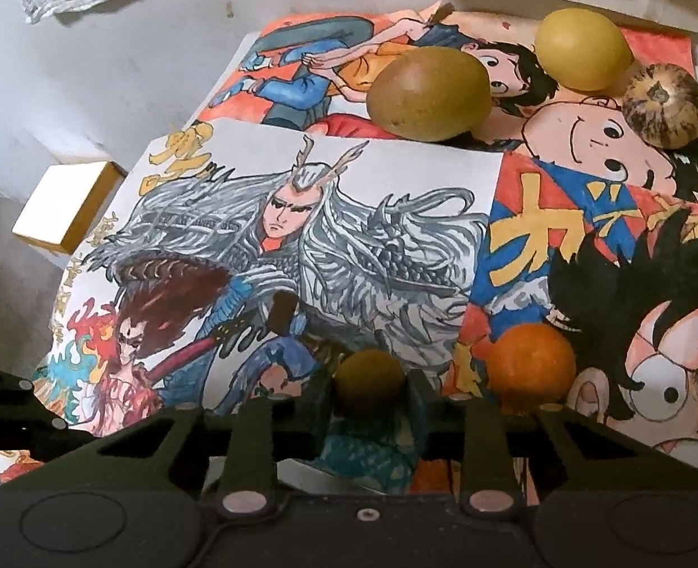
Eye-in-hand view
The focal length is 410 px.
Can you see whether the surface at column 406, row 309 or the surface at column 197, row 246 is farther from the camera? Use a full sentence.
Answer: For the surface at column 406, row 309 versus the surface at column 197, row 246, the deeper object is the surface at column 197, row 246.
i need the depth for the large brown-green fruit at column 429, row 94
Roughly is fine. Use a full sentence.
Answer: From the viewpoint of this photo, the large brown-green fruit at column 429, row 94 is 19cm away.
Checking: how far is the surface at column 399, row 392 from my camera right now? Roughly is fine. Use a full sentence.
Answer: The depth of the surface at column 399, row 392 is 14cm.
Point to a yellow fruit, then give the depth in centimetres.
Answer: column 584, row 49, 19cm
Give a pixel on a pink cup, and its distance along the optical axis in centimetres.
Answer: I can't answer that: there isn't a pink cup in the photo.
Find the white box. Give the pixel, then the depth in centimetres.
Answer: column 66, row 207, 77cm
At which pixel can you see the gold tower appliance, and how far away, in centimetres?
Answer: This image doesn't seem to have a gold tower appliance in it.
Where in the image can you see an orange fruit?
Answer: column 530, row 362
